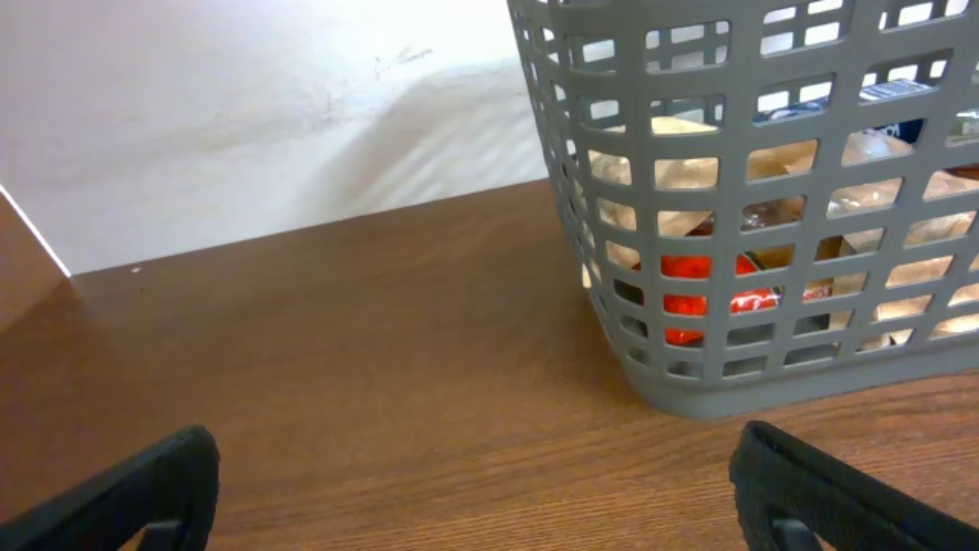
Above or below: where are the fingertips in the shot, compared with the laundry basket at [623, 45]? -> below
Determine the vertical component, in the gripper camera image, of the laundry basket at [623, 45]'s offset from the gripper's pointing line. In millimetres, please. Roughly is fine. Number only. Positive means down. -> -69
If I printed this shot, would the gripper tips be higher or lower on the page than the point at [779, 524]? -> higher
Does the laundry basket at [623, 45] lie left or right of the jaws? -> right
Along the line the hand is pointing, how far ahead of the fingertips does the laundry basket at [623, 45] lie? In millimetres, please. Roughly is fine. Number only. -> 112
